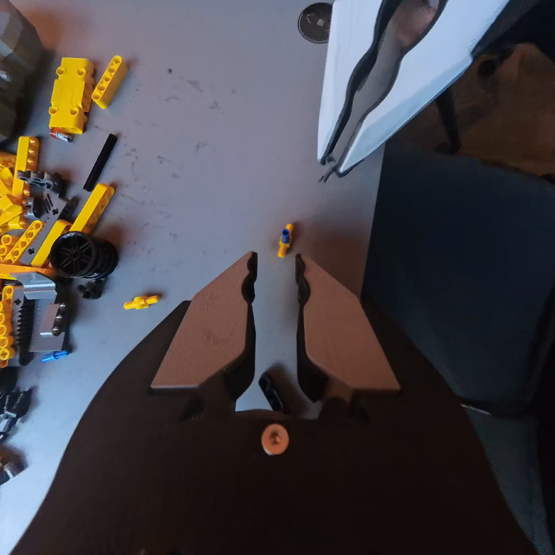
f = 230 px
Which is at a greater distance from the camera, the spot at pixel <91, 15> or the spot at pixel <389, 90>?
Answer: the spot at pixel <91, 15>
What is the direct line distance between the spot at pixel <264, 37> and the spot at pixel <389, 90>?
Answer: 5.5 inches
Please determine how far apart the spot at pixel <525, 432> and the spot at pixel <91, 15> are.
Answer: 20.8 inches
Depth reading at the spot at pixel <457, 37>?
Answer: 3.6 inches
